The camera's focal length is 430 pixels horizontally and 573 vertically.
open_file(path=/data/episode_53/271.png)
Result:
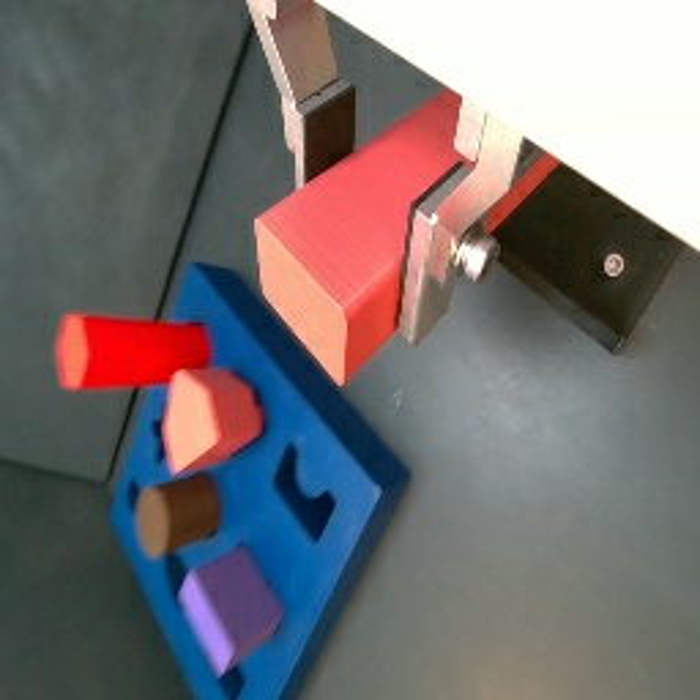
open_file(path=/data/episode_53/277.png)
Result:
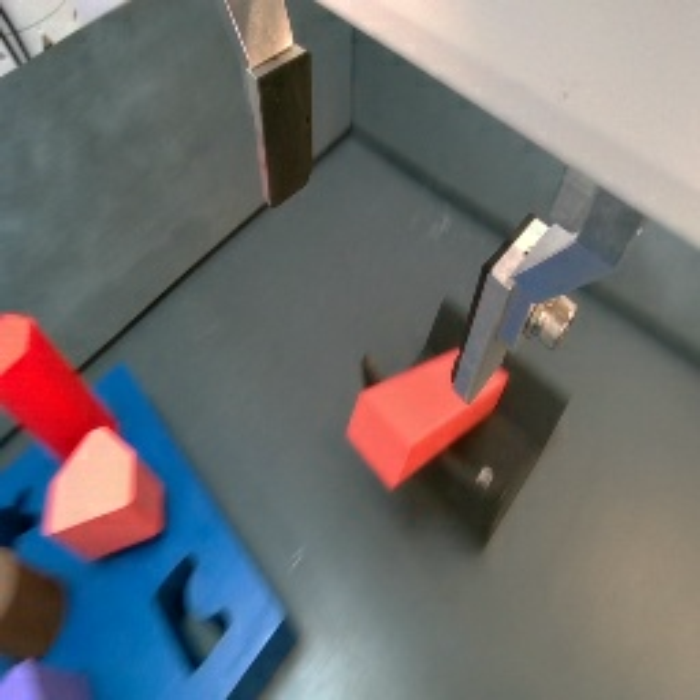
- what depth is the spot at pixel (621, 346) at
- 15.1 inches
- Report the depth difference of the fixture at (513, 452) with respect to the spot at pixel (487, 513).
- 2.4 inches
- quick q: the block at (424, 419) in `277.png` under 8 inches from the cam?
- no
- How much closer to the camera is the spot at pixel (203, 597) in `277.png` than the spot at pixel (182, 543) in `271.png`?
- 1.8 inches
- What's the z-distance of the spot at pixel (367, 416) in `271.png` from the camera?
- 13.2 inches
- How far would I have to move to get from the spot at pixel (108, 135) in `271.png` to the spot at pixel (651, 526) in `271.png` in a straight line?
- 19.2 inches
